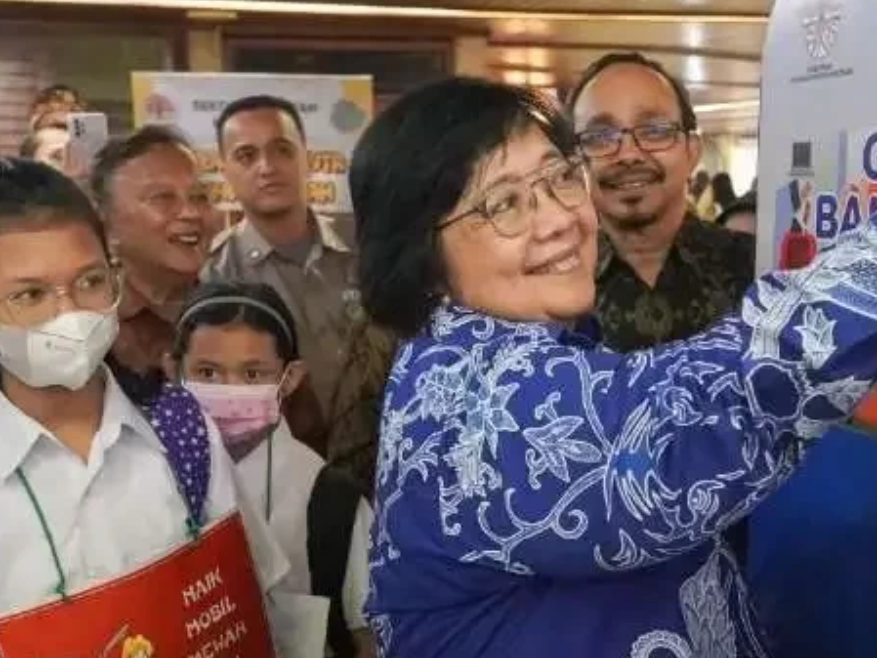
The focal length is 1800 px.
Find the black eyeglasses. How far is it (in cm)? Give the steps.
Location: (520, 200)
Edge pixels: (440, 229), (584, 178)
Span in pixels = √((584 - 440)² + (229 - 178)²) = 153 px
Real span ≈ 12.5 cm
Depth = focal length × real span / span in pixels = 1800 × 12.5 / 153 = 147.1 cm
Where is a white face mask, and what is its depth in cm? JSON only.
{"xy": [53, 348], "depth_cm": 175.8}
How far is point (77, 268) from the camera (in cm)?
178.8
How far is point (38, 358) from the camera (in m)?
1.755
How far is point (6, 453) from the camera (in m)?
1.755
